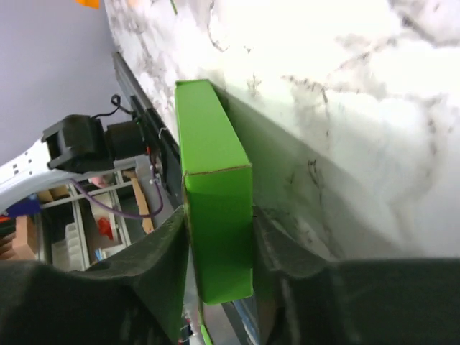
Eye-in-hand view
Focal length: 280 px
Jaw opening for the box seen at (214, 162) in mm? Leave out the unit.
26
